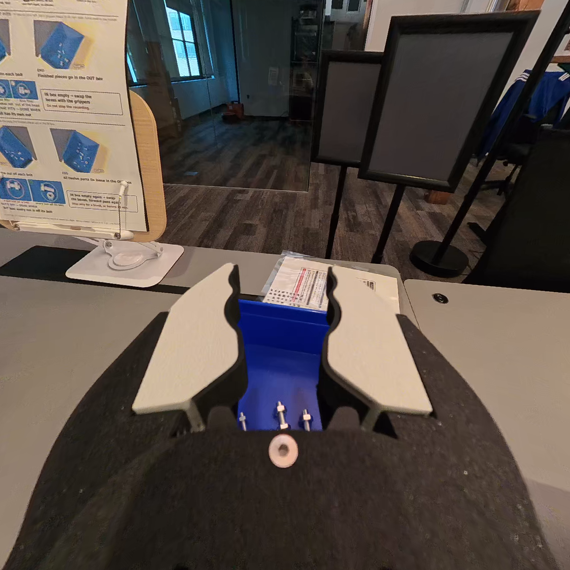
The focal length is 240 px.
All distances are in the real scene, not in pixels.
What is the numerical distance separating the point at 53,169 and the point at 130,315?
0.913ft

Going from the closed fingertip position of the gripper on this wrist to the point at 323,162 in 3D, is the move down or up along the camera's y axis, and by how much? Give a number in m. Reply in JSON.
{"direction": "up", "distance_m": 0.460}

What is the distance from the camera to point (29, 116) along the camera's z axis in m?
0.38

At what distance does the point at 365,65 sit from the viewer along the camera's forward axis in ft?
2.31

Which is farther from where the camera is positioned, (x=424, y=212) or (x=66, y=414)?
(x=424, y=212)

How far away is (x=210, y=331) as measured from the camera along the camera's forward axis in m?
0.08

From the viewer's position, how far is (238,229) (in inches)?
83.23

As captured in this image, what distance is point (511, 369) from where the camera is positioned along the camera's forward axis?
44.1cm

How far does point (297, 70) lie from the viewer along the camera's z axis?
15.677ft

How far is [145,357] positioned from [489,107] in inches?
29.76

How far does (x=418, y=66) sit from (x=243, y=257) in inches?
22.37

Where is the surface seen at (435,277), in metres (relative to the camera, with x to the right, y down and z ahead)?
(1.065, -0.051, 1.691)

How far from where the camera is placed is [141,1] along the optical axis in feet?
12.71

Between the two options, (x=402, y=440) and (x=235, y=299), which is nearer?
(x=402, y=440)

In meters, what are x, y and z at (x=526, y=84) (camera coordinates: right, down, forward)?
(1.130, -0.936, 1.118)

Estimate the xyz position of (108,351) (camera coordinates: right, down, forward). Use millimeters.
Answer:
(-306, 114, 414)

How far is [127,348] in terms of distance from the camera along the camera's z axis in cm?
7.6

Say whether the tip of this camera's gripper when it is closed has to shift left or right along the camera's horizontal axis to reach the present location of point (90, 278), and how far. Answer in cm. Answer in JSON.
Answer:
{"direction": "left", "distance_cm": 43.7}

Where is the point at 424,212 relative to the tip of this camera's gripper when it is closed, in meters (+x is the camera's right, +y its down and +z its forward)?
(1.417, -0.728, 2.288)

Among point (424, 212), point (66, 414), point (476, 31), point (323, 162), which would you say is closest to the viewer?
point (66, 414)

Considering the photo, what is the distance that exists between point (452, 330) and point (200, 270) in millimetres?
576

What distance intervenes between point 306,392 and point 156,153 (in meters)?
0.45

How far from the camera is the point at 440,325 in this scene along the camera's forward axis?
51.3 cm

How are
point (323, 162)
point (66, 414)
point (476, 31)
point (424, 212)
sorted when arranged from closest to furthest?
1. point (66, 414)
2. point (476, 31)
3. point (323, 162)
4. point (424, 212)

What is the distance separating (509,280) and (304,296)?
712 millimetres

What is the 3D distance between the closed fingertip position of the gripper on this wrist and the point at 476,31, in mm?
674

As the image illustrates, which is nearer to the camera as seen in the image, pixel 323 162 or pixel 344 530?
pixel 344 530
